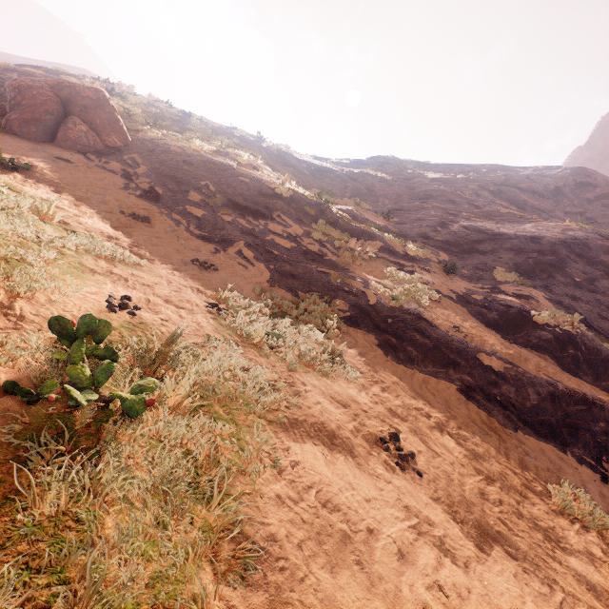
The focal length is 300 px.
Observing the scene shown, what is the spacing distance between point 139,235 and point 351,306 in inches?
215

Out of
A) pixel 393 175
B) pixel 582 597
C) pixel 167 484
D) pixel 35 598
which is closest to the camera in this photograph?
pixel 35 598

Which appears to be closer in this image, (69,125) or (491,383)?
(491,383)

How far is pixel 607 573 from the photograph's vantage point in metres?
3.36

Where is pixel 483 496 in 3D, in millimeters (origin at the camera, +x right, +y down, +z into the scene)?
(2140, 2288, 3633)

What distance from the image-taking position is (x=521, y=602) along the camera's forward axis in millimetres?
2344

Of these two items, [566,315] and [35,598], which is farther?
[566,315]

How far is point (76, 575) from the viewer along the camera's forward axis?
1289 mm

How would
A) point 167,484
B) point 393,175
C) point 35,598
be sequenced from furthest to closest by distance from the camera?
point 393,175 > point 167,484 > point 35,598

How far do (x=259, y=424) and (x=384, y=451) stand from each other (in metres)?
1.61

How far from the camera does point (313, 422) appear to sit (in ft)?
11.0

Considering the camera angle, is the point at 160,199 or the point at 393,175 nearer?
the point at 160,199

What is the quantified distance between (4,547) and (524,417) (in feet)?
25.1

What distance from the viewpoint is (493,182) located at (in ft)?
90.6

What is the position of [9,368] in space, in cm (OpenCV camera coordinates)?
(-206, 45, 213)

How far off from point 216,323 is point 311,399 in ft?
6.25

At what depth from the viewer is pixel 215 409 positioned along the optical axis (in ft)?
8.98

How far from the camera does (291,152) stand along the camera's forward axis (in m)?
26.1

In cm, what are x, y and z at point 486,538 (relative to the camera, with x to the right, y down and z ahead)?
(173, 222, 289)

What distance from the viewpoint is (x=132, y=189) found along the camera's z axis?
9781 millimetres

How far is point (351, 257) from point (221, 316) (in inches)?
253

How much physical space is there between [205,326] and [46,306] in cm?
180

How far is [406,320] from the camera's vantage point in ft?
24.8
